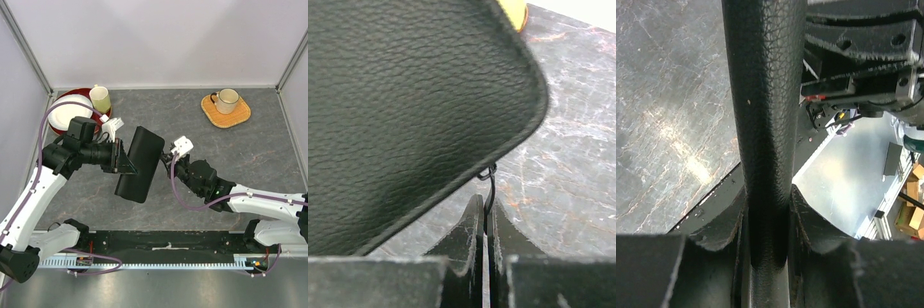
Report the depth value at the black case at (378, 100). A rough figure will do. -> 0.10 meters
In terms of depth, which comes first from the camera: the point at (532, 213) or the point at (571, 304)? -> the point at (571, 304)
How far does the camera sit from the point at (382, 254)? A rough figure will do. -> 0.34 meters
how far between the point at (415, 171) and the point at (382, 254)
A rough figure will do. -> 0.28 meters
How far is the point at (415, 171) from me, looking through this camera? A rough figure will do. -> 0.10 meters
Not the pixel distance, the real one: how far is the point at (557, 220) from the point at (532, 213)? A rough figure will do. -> 0.03 meters
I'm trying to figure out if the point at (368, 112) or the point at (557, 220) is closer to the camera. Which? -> the point at (368, 112)
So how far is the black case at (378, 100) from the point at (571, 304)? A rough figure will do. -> 0.08 meters
